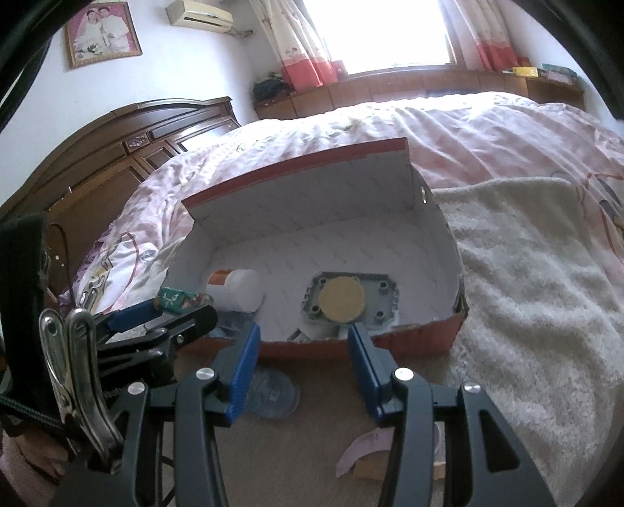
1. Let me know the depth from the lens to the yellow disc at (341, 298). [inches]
Approx. 6.2 in
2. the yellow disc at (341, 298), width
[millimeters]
Approx. 31 mm
